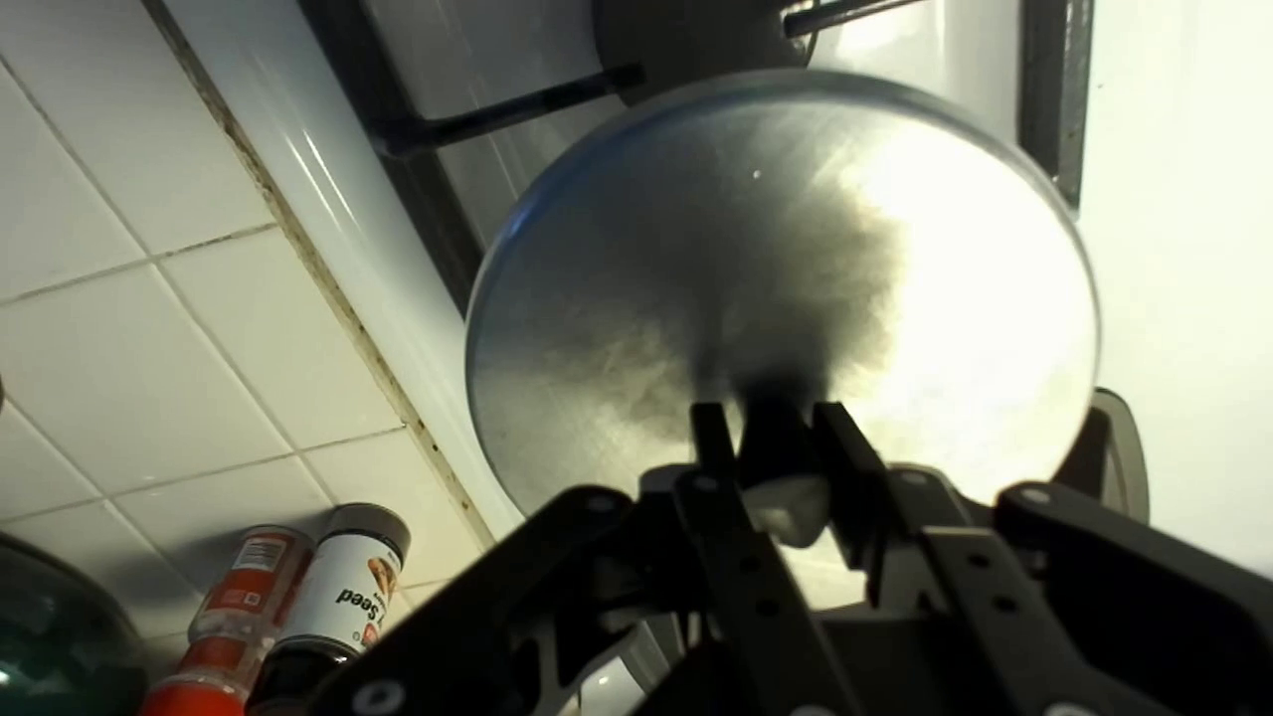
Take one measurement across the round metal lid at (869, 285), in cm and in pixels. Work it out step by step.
Physical size ~ 12.8 cm
Opposite edges: (473, 296), (1090, 279)
Apparent size = sqrt((1090 - 473)**2 + (296 - 279)**2) = 617 px
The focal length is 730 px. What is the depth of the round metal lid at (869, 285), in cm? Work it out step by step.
Depth = focal length * physical size / apparent size = 730 * 12.8 / 617 = 15.1 cm
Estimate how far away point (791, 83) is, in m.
0.133
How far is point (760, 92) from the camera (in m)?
0.133
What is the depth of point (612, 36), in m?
0.259
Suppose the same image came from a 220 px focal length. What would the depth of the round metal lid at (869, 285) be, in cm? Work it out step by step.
Depth = focal length * physical size / apparent size = 220 * 12.8 / 617 = 4.6 cm
